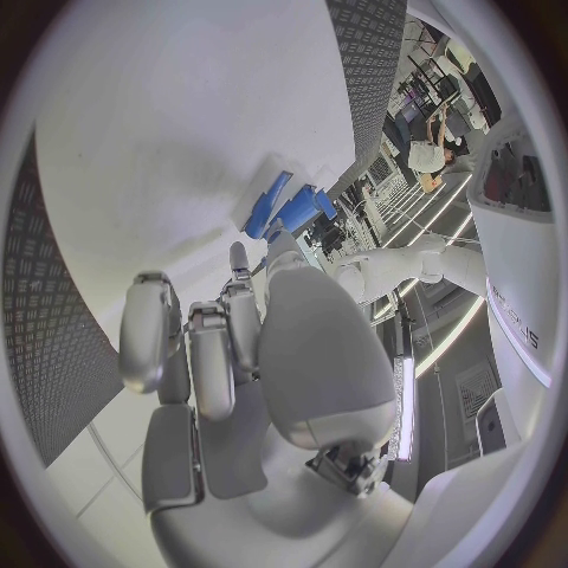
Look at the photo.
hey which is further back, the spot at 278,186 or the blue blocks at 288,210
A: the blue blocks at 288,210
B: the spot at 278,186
A: the blue blocks at 288,210
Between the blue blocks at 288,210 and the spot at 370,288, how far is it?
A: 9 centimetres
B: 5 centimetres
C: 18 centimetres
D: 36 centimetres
D: 36 centimetres
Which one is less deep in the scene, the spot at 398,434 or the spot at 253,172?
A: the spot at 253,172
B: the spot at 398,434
A: the spot at 253,172
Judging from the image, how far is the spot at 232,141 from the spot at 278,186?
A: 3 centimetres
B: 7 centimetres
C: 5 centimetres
C: 5 centimetres
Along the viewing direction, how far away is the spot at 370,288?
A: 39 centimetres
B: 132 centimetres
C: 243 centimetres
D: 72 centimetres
A: 39 centimetres
